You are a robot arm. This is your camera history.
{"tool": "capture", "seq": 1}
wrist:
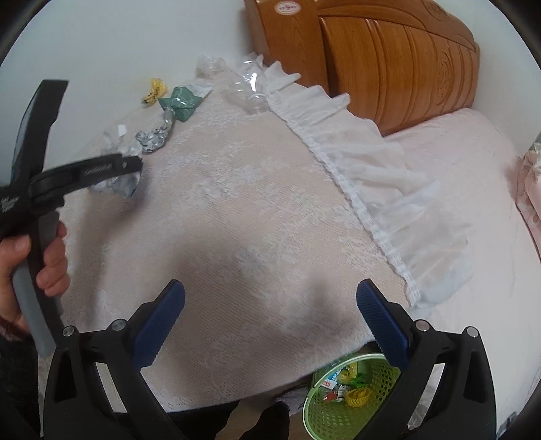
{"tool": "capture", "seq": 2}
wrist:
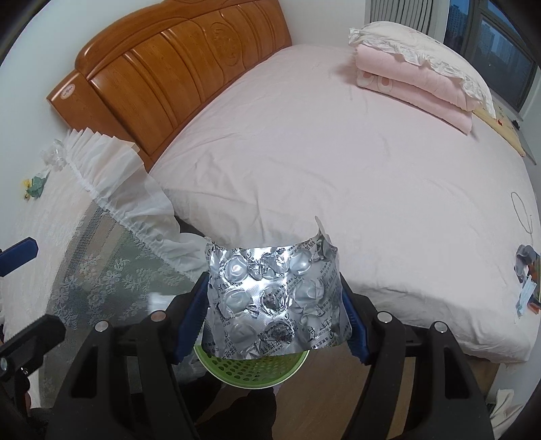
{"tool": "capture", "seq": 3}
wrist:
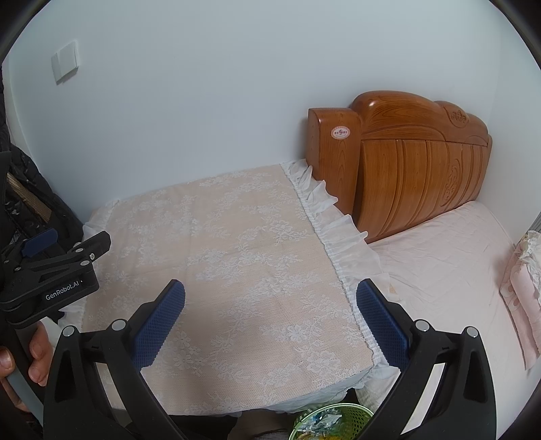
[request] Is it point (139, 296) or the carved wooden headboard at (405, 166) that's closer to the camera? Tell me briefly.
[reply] Point (139, 296) sits closer.
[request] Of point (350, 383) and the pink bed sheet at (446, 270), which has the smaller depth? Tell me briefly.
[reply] That would be point (350, 383).
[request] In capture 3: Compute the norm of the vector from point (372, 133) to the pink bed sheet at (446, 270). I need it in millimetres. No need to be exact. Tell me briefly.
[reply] Close to 691mm.
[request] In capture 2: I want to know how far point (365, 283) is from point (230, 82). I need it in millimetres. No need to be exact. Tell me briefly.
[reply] I get 1039mm.
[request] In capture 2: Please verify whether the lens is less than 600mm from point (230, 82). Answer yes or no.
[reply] no
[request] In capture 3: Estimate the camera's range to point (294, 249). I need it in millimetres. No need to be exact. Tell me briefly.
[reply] Roughly 419mm.
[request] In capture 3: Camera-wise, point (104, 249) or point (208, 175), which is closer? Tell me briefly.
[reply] That's point (104, 249).
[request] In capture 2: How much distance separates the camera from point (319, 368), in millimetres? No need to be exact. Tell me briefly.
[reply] Point (319, 368) sits about 759mm away.
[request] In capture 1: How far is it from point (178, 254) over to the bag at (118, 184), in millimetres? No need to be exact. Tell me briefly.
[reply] Roughly 100mm.
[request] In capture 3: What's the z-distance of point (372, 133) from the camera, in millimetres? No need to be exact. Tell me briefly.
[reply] 517mm from the camera.
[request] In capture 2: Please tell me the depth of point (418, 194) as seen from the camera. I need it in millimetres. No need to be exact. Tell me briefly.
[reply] 498mm or so.
